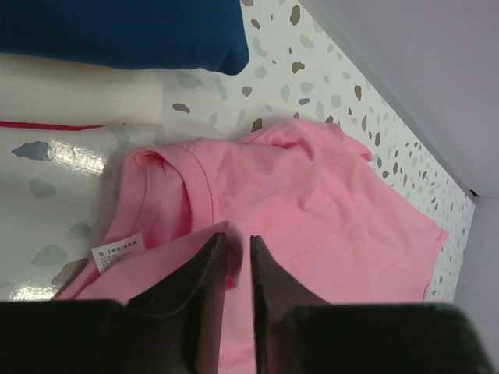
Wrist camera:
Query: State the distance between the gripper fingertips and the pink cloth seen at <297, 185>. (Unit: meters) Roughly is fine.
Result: 0.14 m
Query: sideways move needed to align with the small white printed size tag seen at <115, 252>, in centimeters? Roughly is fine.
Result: left 8 cm
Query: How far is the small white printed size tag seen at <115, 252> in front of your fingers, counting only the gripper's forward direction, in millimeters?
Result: 16 mm
